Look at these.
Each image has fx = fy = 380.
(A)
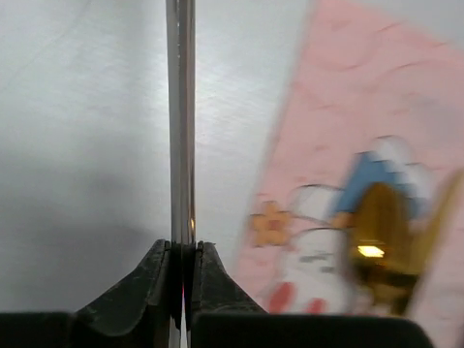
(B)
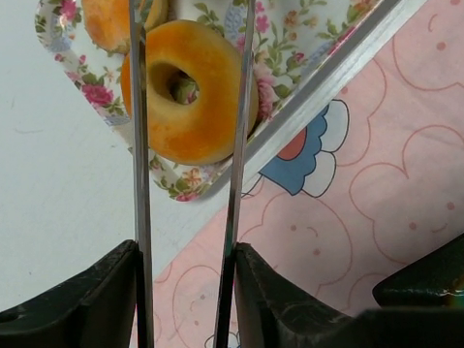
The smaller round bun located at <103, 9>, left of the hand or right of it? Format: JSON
{"value": "left"}
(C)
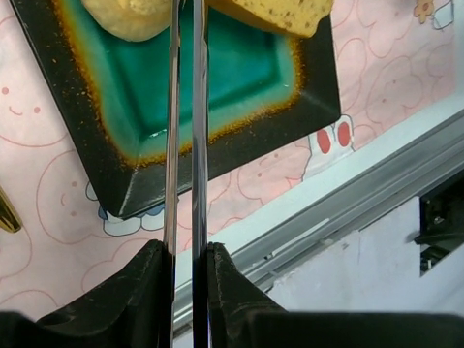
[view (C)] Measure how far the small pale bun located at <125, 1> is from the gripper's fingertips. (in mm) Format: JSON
{"value_mm": 138}
